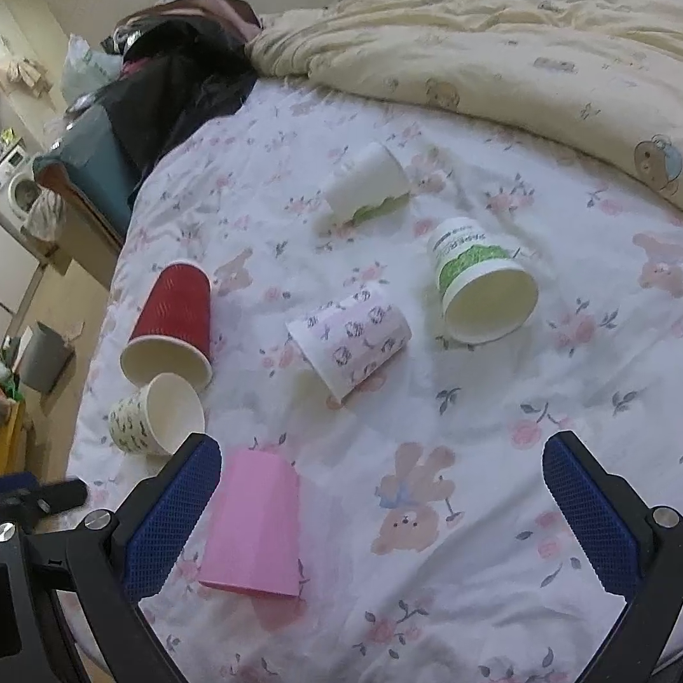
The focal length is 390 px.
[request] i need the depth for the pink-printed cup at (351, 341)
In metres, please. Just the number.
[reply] 0.254
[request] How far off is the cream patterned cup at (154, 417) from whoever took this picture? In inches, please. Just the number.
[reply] 10.2
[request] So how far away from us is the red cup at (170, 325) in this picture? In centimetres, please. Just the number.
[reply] 30.0
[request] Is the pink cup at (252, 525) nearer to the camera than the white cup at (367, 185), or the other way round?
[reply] pink cup
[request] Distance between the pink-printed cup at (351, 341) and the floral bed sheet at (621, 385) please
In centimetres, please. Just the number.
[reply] 18.8
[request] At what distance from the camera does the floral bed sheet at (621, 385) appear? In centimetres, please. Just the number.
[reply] 23.0
